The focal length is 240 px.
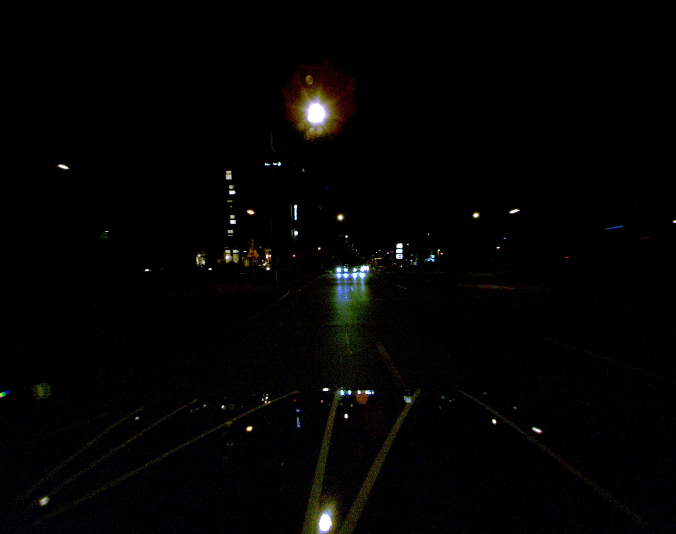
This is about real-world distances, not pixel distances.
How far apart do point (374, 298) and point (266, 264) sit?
34.1 metres

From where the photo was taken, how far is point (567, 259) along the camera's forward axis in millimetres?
37737

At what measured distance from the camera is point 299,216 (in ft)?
171

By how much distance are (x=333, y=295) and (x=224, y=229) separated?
40070 mm

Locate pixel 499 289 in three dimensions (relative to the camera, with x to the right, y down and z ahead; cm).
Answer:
(868, 107, 1287)

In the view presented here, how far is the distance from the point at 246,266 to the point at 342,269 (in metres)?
19.0

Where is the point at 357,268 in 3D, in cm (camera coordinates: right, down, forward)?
(364, -13, 4784)

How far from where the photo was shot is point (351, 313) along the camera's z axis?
819cm

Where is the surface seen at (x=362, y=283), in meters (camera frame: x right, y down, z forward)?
(1.96, 1.18, 20.36)

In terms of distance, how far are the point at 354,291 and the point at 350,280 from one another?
871 cm

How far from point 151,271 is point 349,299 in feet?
122

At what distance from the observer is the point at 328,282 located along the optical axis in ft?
72.2

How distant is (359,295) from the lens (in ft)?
42.5

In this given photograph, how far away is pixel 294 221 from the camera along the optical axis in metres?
46.9

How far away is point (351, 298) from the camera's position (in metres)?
11.9

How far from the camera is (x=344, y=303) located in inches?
420

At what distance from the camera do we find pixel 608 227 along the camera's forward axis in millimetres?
6439
